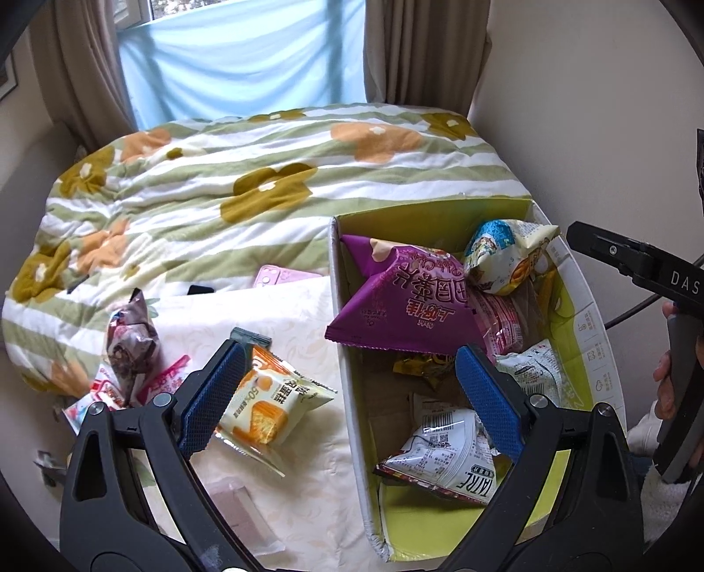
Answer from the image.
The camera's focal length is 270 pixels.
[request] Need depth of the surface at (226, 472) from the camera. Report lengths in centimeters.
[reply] around 21.9 centimeters
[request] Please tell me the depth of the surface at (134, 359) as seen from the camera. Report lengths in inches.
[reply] around 8.6 inches
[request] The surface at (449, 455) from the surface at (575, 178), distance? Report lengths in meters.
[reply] around 0.849 meters
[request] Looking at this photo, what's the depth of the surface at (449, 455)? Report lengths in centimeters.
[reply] around 16.7 centimeters
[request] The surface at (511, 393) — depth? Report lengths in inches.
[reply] around 2.9 inches
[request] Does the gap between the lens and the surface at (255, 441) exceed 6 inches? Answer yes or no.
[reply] yes
